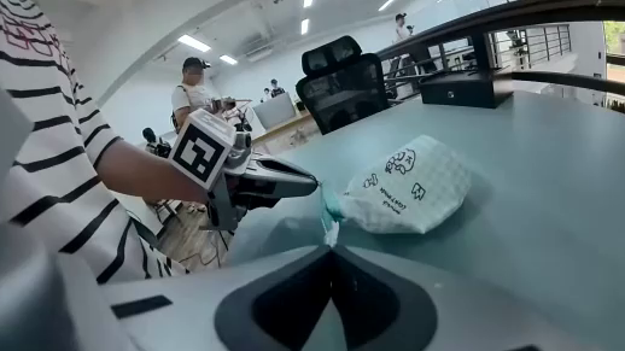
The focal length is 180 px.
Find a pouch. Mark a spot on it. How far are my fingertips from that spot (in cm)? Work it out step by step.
Where the fingertips would meet: at (320, 241), depth: about 10.7 cm
Pouch: at (412, 186), depth: about 19.1 cm
Forward = object depth - fingertip depth = 19.1 - 10.7 = 8.4 cm
Right of the fingertips: about 9.6 cm
Down from the fingertips: about -2.0 cm
Straight-line distance = sqrt(forward^2 + right^2 + down^2) = sqrt(8.4^2 + 9.6^2 + (-2.0)^2) = 12.9 cm
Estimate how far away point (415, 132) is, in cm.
40.8
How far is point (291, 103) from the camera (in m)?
1.65
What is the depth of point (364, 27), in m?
4.78
